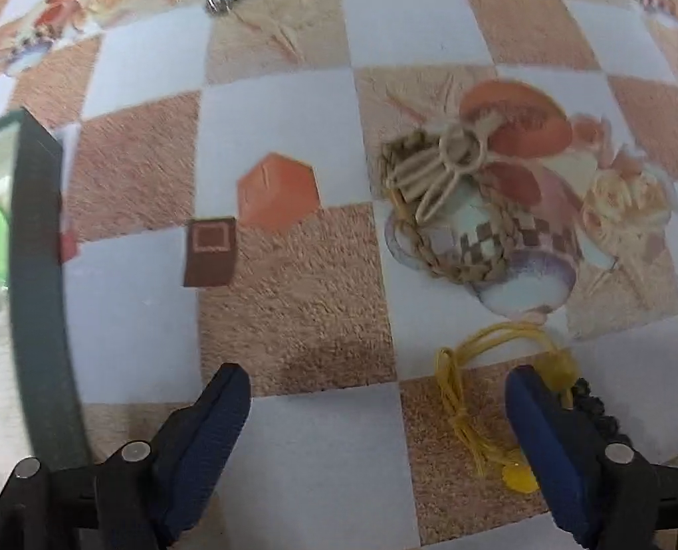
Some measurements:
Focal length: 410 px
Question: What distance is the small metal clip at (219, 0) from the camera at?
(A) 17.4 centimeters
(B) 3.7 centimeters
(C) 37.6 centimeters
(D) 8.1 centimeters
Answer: A

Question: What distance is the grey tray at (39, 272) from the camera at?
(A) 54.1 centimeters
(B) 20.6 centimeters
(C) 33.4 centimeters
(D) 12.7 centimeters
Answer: D

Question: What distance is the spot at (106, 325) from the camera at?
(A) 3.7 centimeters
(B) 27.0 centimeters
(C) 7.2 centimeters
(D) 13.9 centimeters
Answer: D

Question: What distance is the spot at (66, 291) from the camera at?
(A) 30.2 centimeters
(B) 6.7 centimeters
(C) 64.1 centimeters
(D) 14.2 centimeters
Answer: D

